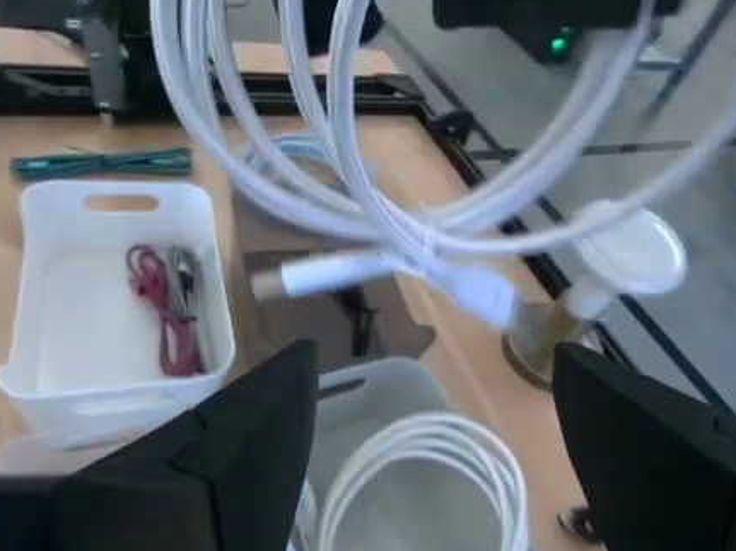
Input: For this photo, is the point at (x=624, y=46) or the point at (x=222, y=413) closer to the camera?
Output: The point at (x=222, y=413)
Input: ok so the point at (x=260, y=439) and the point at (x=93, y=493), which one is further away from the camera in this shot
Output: The point at (x=260, y=439)
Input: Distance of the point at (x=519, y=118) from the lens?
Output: Roughly 2803mm
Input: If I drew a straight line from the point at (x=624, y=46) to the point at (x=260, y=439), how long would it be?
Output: Roughly 162mm
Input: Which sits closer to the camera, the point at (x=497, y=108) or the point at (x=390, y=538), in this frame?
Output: The point at (x=390, y=538)
